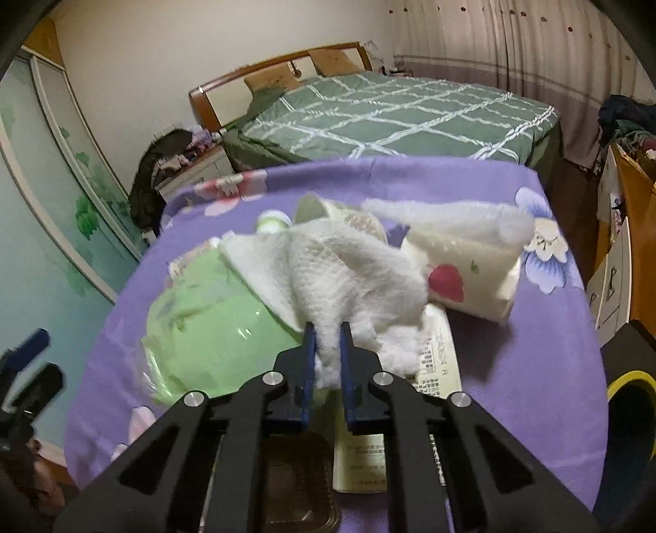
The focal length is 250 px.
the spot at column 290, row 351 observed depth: 0.10 m
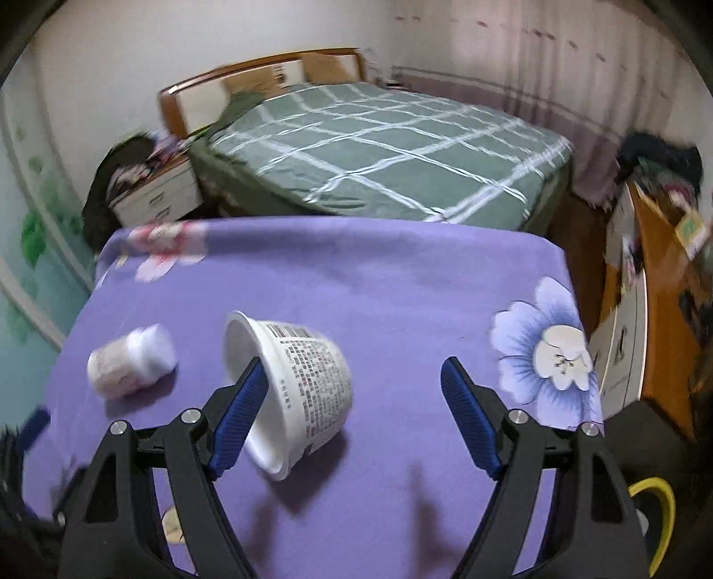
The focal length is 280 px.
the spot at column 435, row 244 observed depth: 0.25 m
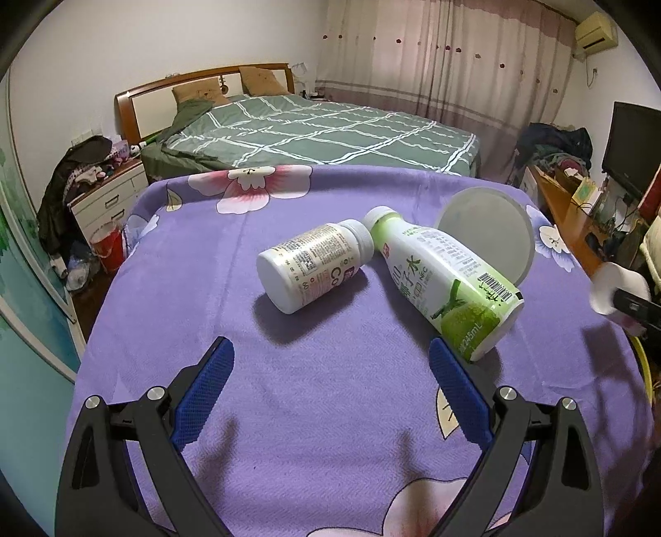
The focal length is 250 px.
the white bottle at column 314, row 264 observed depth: 0.16 m
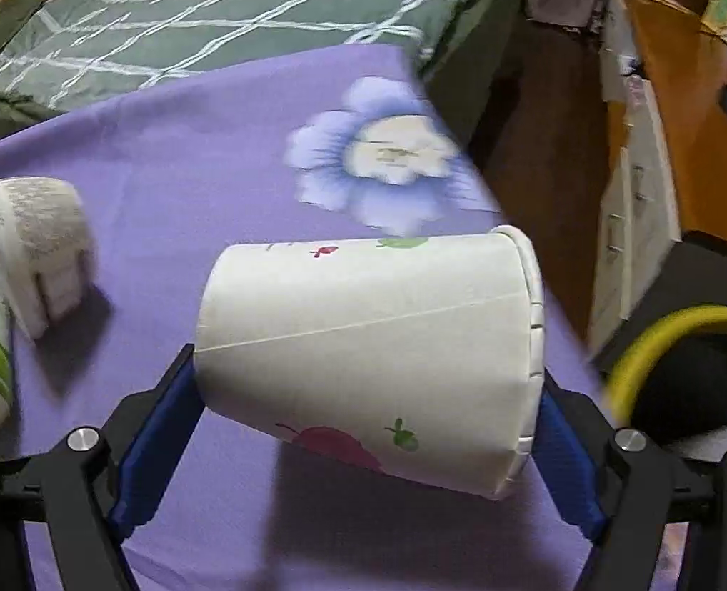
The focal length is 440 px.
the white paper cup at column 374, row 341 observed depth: 0.10 m
